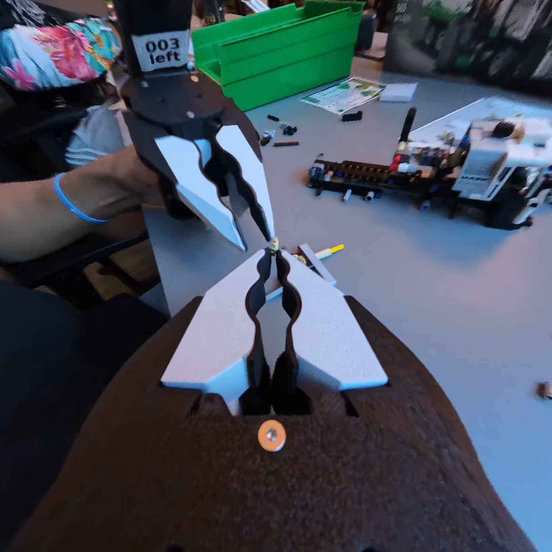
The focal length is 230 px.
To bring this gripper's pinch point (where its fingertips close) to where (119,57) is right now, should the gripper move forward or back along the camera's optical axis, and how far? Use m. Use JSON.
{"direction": "forward", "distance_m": 0.600}

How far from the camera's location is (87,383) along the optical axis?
0.209 m

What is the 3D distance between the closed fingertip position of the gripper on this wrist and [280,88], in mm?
465

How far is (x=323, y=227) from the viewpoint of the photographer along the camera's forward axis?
248 millimetres

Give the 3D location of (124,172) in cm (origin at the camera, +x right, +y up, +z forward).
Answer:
(-16.0, 10.9, 24.4)

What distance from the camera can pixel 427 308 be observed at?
18.2cm

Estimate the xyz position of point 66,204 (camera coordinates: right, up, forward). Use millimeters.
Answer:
(-252, 86, 278)

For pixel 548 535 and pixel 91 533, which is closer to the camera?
pixel 91 533

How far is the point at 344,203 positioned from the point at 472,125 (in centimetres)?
12.5

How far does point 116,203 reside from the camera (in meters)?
0.286

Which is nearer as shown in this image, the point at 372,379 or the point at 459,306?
the point at 372,379

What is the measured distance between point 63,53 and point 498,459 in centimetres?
106.3

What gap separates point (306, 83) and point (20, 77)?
70.1 centimetres

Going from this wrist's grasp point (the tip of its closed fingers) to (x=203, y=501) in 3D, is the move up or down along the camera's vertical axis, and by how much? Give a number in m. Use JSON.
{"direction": "down", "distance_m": 0.055}

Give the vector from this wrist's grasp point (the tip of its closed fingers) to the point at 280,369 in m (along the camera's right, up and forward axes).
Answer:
(0.004, -0.083, 0.016)

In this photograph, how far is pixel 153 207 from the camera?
1.006ft

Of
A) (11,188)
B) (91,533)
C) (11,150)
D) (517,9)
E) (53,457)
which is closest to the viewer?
(91,533)

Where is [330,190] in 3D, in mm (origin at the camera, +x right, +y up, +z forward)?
(66, 104, 281)

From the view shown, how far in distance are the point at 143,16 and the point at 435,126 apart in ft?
1.209

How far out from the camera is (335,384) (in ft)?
0.209

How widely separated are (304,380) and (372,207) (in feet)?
0.775

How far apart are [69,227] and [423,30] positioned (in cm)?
64.9

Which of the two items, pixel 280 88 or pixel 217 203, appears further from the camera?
pixel 280 88

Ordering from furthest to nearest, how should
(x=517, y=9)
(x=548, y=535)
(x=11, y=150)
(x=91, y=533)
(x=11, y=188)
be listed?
(x=11, y=150) → (x=517, y=9) → (x=11, y=188) → (x=548, y=535) → (x=91, y=533)

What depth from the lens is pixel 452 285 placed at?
191 millimetres

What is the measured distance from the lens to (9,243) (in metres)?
0.291

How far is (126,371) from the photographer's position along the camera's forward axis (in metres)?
0.067
